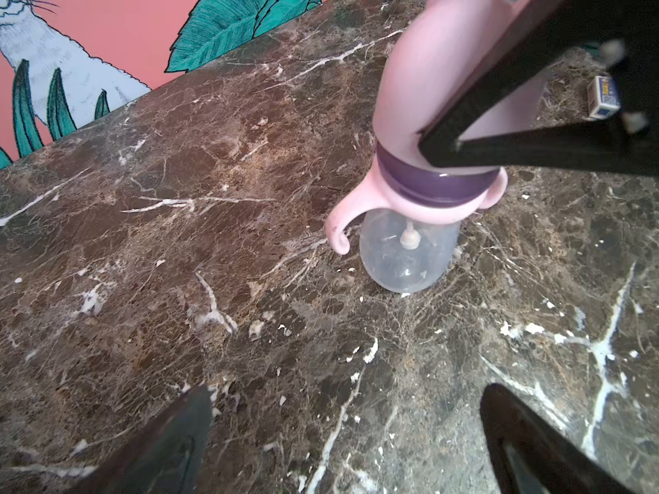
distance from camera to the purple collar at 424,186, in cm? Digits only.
13.0
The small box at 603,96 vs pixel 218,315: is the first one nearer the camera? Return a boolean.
false
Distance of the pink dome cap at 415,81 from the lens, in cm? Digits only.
10.7
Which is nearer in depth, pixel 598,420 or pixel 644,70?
pixel 644,70
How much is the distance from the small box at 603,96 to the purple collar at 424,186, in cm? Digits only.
39.7
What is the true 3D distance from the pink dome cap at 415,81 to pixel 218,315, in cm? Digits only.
23.2
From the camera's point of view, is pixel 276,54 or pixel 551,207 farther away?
pixel 276,54
